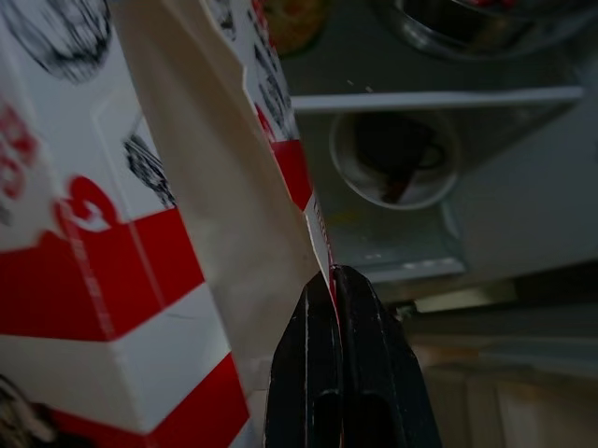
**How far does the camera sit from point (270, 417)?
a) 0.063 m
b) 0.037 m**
a)

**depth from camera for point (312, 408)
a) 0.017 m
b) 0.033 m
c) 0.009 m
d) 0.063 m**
d)

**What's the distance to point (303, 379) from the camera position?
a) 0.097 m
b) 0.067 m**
b)

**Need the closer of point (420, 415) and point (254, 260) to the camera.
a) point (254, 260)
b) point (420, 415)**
b)

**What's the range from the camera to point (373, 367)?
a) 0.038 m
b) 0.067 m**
b)

